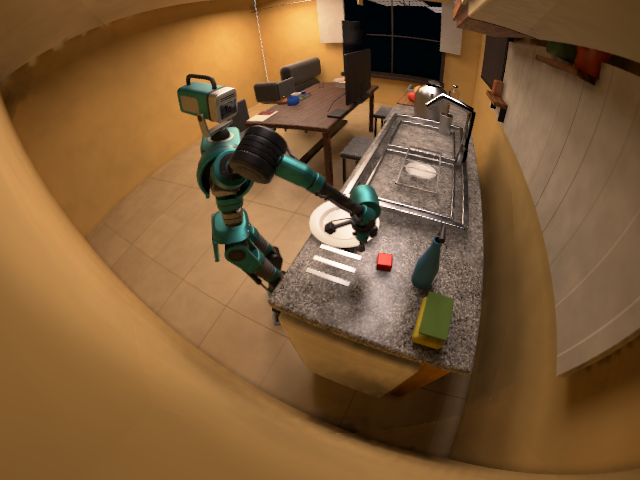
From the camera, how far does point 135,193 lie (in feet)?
10.09

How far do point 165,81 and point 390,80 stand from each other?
4170 millimetres

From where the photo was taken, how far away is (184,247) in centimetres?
218.8

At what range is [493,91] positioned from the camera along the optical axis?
58.41 inches

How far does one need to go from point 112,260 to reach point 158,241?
715mm

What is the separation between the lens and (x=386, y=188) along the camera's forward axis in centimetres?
104.3

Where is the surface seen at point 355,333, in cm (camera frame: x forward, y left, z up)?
(63.4, -9.7, -25.5)

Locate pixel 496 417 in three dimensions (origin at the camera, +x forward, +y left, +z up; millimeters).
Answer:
(711, -807, -812)

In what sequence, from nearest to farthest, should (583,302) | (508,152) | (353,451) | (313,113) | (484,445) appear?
(353,451)
(583,302)
(484,445)
(508,152)
(313,113)

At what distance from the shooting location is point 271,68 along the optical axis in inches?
191.17

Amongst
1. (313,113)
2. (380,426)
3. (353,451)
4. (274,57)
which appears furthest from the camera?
(274,57)

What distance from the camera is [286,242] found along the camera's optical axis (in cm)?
212.2

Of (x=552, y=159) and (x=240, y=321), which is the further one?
(x=240, y=321)

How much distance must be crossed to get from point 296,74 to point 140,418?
192.46 inches

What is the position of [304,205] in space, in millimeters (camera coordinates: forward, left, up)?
(2433, 154, 343)

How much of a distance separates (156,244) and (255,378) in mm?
1821

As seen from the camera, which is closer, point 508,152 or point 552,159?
point 552,159

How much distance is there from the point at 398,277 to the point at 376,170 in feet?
1.90

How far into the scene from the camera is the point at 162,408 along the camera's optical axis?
0.11 m

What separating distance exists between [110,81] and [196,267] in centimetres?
314.9

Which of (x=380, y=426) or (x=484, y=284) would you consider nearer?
(x=380, y=426)

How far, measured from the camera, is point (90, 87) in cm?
184.1

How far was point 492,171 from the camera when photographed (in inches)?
79.61
